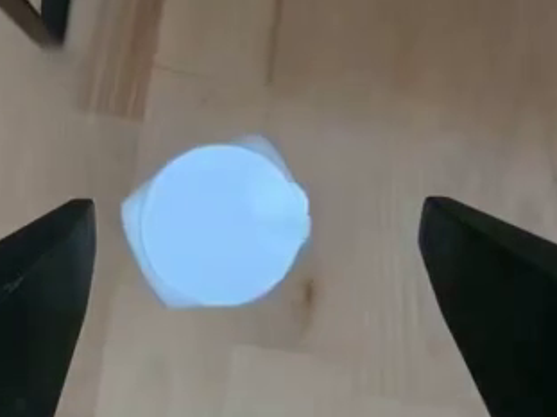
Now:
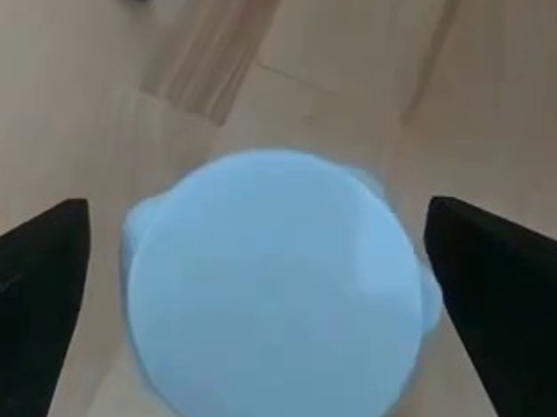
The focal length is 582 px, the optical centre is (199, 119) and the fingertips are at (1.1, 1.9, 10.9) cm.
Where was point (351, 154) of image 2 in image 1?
[239, 117]
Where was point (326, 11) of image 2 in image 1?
[195, 18]
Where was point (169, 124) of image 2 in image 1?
[105, 129]
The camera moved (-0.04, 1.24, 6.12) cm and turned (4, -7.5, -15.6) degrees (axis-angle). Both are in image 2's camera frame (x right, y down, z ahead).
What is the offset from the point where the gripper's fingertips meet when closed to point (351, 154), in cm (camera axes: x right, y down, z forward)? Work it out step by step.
Same point in image 1: (239, 117)
Lens distortion: small
Without the rotation = (239, 117) rotated by (-4, 7.5, 15.6) degrees = (309, 179)
Disparity in x = 309 - 351 = -42 px
Pixels from centre = 309 - 199 = 110 px
Depth = (focal length · move right - pixels from centre · move ahead) / disparity = (582 · (-0.04) - 110 · 6.12) / (-42) = (-23.28 - 673.2) / (-42) = -696.48 / (-42) = 16.6 cm
Right of the camera = (x - centre x) · depth / focal length = (351 - 199) · 16.6 / 582 = 4.3 cm
Down from the camera = (y - centre y) · depth / focal length = (154 - 119) · 16.6 / 582 = 1.0 cm
From the fingertips = (right, down, depth) - fingertips = (4.3, 1.0, 16.6) - (1.1, 1.9, 10.9) = (3.2, -0.9, 5.7) cm
Between the fingers? no
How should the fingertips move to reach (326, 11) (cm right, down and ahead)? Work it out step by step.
Same point in image 1: (195, 18)
Lens distortion: small
Without the rotation = (195, 18) rotated by (-4, 7.5, 15.6) degrees = (292, 71)
Disparity in y = 71 - 11 = 60 px
Pixels from centre = 71 - 119 = -48 px
Depth = (focal length · move down - pixels from centre · move ahead) / disparity = (582 · 1.24 - (-48) · 6.12) / 60 = (721.68 - (-293.76)) / 60 = 1015.44 / 60 = 16.9 cm
Right of the camera = (x - centre x) · depth / focal length = (326 - 199) · 16.9 / 582 = 3.7 cm
Down from the camera = (y - centre y) · depth / focal length = (11 - 119) · 16.9 / 582 = -3.1 cm
From the fingertips = (right, down, depth) - fingertips = (3.7, -3.1, 16.9) - (1.1, 1.9, 10.9) = (2.6, -5.0, 6.0) cm
Between the fingers? no
